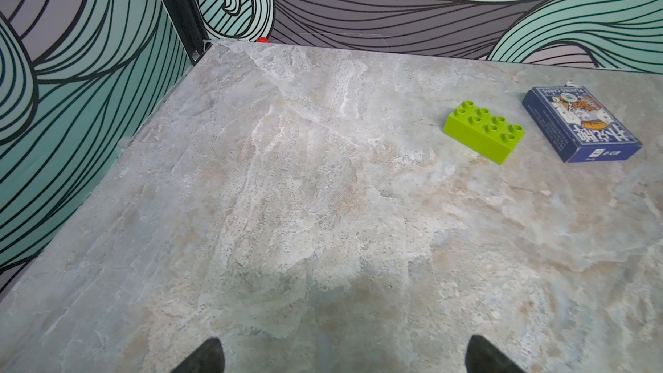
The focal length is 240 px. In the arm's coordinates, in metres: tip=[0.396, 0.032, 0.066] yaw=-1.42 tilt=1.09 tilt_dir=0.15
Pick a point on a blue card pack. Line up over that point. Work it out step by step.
Blue card pack: pixel (586, 135)
Going straight down, the gripper lands at: (343, 361)
Gap right in the picture ≈ 0.228 m
Gap up in the picture ≈ 0.168 m
Picture right, in the arm's axes = (cos(yaw), sin(yaw)) = (cos(-1.42), sin(-1.42)) = (0.150, -0.989)
Picture up, in the arm's axes = (-sin(yaw), cos(yaw)) = (0.989, 0.150)
Move = gap right × picture right + gap up × picture up = 0.228 × (0.150, -0.989) + 0.168 × (0.989, 0.150) = (0.200, -0.200) m
New position = tip + move = (0.396, 0.032) + (0.200, -0.200) = (0.596, -0.168) m
Distance to move = √(0.200² + (-0.200)²) = 0.283 m
Lined up before the move (within 0.02 m)? 0.283 ≥ 0.02, so no
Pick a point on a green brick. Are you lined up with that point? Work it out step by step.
Green brick: pixel (485, 132)
Going straight down, the gripper lands at: (343, 361)
Gap right in the picture ≈ 0.134 m
Gap up in the picture ≈ 0.173 m
Picture right, in the arm's axes = (cos(yaw), sin(yaw)) = (cos(-1.42), sin(-1.42)) = (0.150, -0.989)
Picture up, in the arm's axes = (-sin(yaw), cos(yaw)) = (0.989, 0.150)
Move = gap right × picture right + gap up × picture up = 0.134 × (0.150, -0.989) + 0.173 × (0.989, 0.150) = (0.191, -0.107) m
New position = tip + move = (0.396, 0.032) + (0.191, -0.107) = (0.587, -0.075) m
Distance to move = √(0.191² + (-0.107)²) = 0.219 m
Lined up (within 0.02 m)? 0.219 ≥ 0.02, so no
